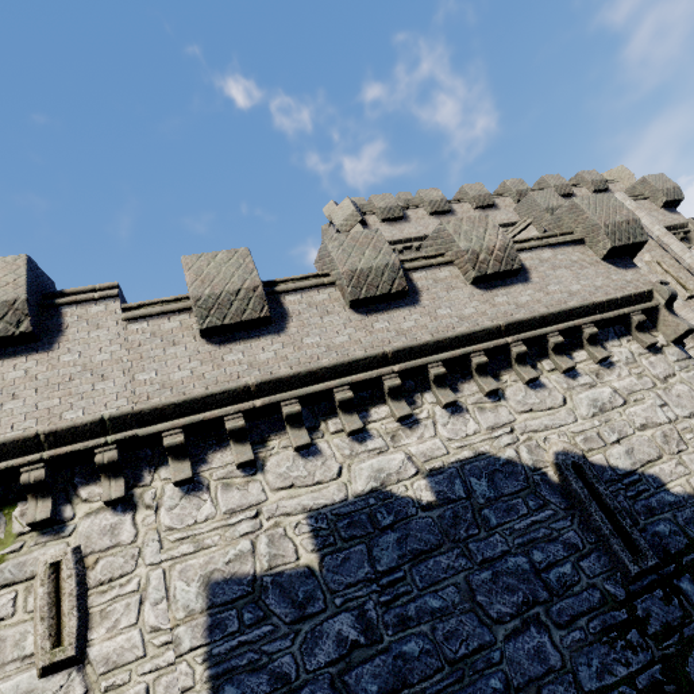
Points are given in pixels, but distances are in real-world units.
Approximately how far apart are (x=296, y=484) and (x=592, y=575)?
507 centimetres

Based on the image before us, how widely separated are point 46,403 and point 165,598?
370 centimetres

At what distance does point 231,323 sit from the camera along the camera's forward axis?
8.25 m

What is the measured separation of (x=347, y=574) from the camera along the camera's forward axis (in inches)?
249

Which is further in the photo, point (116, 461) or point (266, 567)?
point (116, 461)

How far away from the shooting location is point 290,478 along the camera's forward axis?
7215 mm

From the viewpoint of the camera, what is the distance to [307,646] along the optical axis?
570 centimetres

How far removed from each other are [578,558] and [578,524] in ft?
1.92

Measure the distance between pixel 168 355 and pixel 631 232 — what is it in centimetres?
1153

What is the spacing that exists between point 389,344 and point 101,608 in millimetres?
6269

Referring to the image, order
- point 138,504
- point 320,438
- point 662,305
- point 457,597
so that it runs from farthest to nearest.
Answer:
point 662,305, point 320,438, point 138,504, point 457,597

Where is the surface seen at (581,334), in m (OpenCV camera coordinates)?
(5.38, -0.26, 9.81)

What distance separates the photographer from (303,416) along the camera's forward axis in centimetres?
800

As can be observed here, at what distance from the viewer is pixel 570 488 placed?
752 cm

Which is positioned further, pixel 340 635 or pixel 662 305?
pixel 662 305

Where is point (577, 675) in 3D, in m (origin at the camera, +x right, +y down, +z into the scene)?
(3.31, 4.72, 5.75)

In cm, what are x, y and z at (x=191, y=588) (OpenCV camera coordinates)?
(-225, 349, 604)

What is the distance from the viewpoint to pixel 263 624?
582 cm

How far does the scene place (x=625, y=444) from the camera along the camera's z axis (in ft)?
27.2

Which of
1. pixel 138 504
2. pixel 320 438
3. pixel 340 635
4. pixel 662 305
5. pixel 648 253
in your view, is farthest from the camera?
pixel 648 253

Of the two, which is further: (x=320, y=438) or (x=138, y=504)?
(x=320, y=438)

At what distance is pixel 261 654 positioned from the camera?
5.60m

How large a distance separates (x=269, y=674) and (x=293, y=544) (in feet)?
5.52
